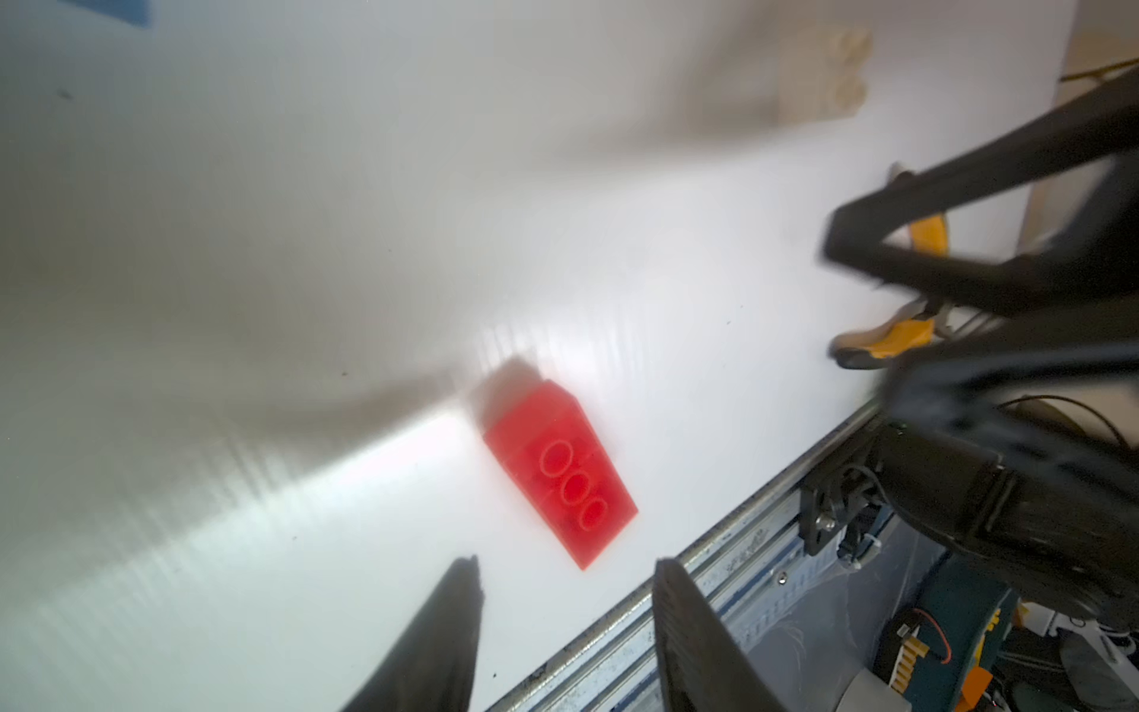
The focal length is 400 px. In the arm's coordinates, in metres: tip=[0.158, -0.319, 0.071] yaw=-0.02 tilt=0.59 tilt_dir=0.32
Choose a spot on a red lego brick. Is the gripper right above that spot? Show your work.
Red lego brick: pixel (543, 441)
Going straight down, the gripper lands at: (479, 459)
Error right in the image ≈ 0.014 m
Error up in the image ≈ 0.013 m
Image right, in the arm's axes = (cos(yaw), sin(yaw)) = (cos(-0.02), sin(-0.02)) = (1.000, -0.020)
Image up, in the arm's axes = (-sin(yaw), cos(yaw)) = (0.020, 1.000)
Move = error right * image right + error up * image up = 0.014 * (1.000, -0.020) + 0.013 * (0.020, 1.000) = (0.014, 0.013) m
Target = tip + move = (0.158, -0.319) + (0.014, 0.013) = (0.172, -0.306) m
Length of the move = sqrt(0.014^2 + 0.013^2) = 0.019 m
Lined up (within 0.02 m)? 0.019 < 0.02, so yes
